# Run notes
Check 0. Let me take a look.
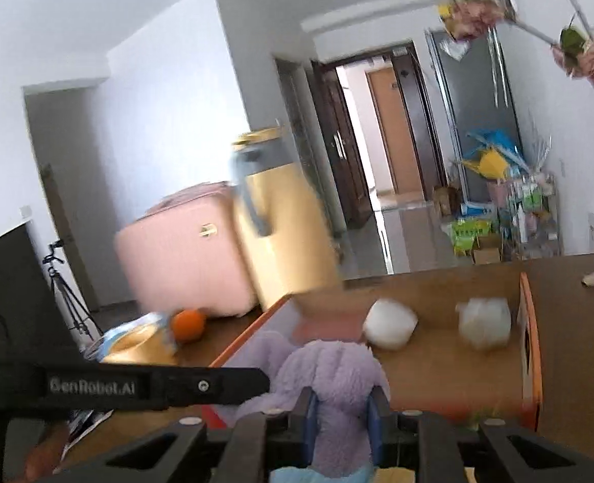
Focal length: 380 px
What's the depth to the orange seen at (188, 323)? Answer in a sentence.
The depth of the orange seen at (188, 323) is 67.0 centimeters.
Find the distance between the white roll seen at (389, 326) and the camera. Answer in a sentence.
Measured from the camera, the white roll seen at (389, 326) is 43.9 centimeters away.
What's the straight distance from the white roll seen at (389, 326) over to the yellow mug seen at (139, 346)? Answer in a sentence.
The white roll seen at (389, 326) and the yellow mug seen at (139, 346) sit about 36.9 centimeters from each other.
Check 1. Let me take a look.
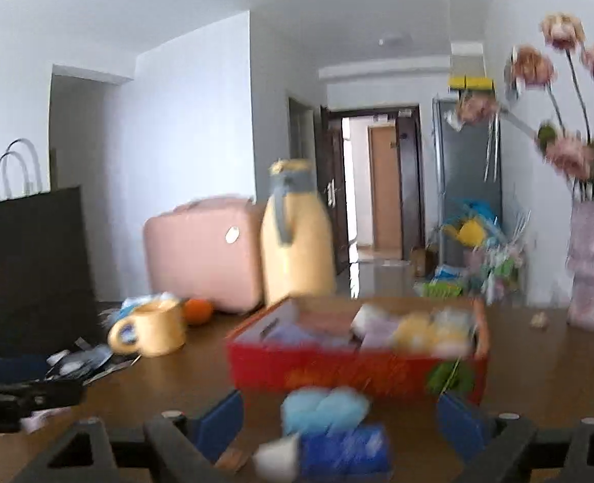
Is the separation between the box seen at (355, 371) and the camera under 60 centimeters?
Yep.
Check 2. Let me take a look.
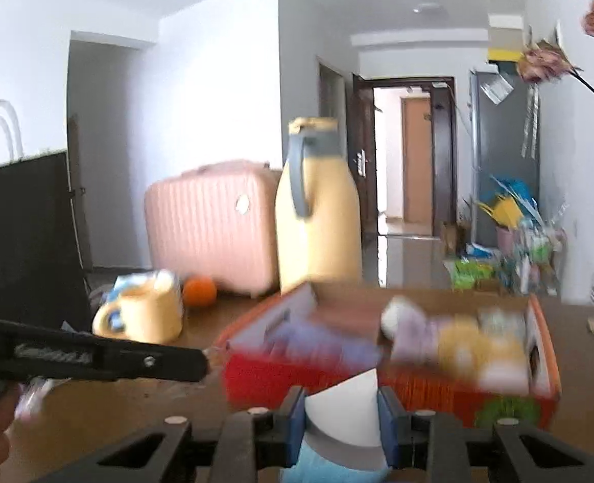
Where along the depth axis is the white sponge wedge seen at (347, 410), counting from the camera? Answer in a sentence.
The camera is separated from the white sponge wedge seen at (347, 410) by 12.9 centimeters.
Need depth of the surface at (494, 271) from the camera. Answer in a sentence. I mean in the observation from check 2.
The scene depth at the surface at (494, 271) is 251.8 centimeters.
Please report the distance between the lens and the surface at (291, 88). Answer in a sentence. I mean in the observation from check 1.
The estimated depth of the surface at (291, 88) from the camera is 387.8 centimeters.
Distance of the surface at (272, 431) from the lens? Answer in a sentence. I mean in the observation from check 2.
The range from the camera to the surface at (272, 431) is 9.9 centimeters.
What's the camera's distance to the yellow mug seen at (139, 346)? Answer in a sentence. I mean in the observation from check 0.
The image puts the yellow mug seen at (139, 346) at a depth of 52.9 centimeters.
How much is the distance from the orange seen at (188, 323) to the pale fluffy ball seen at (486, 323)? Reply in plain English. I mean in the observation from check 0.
Straight-line distance, the orange seen at (188, 323) to the pale fluffy ball seen at (486, 323): 50.9 centimeters.
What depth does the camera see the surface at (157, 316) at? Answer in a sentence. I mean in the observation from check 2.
From the lens, the surface at (157, 316) is about 54.3 centimeters away.
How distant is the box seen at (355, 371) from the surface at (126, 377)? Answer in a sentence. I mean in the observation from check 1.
Between the surface at (126, 377) and the box seen at (355, 371), the distance is 37.7 centimeters.
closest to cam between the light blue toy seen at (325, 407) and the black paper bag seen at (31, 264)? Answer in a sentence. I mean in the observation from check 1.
Of the light blue toy seen at (325, 407) and the black paper bag seen at (31, 264), nearest the camera position is the light blue toy.
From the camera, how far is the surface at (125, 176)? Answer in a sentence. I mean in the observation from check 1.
The depth of the surface at (125, 176) is 362.1 centimeters.
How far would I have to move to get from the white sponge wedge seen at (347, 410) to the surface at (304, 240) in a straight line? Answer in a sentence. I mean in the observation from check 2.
Measured in 3D, the distance from the white sponge wedge seen at (347, 410) to the surface at (304, 240) is 46.5 centimeters.
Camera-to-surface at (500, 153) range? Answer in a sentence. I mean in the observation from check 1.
Along the camera's viewing axis, the surface at (500, 153) is 284.5 centimeters out.
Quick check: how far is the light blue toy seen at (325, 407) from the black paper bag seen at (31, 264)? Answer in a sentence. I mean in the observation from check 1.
distance from the light blue toy seen at (325, 407) to the black paper bag seen at (31, 264) is roughly 59.3 centimeters
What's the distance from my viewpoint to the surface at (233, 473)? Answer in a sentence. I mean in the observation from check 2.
The surface at (233, 473) appears at a camera distance of 6.7 centimeters.
